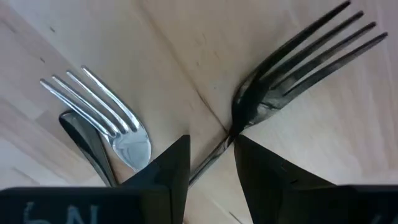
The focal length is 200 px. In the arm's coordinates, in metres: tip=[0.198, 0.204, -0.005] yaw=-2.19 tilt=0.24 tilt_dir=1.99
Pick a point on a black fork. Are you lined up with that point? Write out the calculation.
Black fork: pixel (265, 103)
Spot straight below the gripper: (217, 146)
Offset right in the image ≈ 0.020 m
Offset up in the image ≈ 0.028 m
Image right, in the arm's axes = (cos(yaw), sin(yaw)) = (cos(-2.19), sin(-2.19)) = (-0.580, -0.814)
Image up, in the arm's axes = (-sin(yaw), cos(yaw)) = (0.814, -0.580)
Move = offset right × image right + offset up × image up = 0.020 × (-0.580, -0.814) + 0.028 × (0.814, -0.580) = (0.011, -0.033) m
Target = tip + move = (0.198, 0.204) + (0.011, -0.033) = (0.209, 0.171) m
Length of the move = √(0.011² + (-0.033)²) = 0.035 m
Lined up (within 0.02 m)? 0.035 ≥ 0.02, so no
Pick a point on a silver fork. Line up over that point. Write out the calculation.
Silver fork: pixel (132, 146)
Spot straight below the gripper: (217, 146)
Offset right in the image ≈ -0.045 m
Offset up in the image ≈ -0.002 m
Image right, in the arm's axes = (cos(yaw), sin(yaw)) = (cos(-2.19), sin(-2.19)) = (-0.580, -0.814)
Image up, in the arm's axes = (-sin(yaw), cos(yaw)) = (0.814, -0.580)
Move = offset right × image right + offset up × image up = -0.045 × (-0.580, -0.814) + (-0.002) × (0.814, -0.580) = (0.024, 0.038) m
Target = tip + move = (0.198, 0.204) + (0.024, 0.038) = (0.222, 0.242) m
Length of the move = √(0.024² + 0.038²) = 0.045 m
Lined up before the move (within 0.02 m)? 0.045 ≥ 0.02, so no
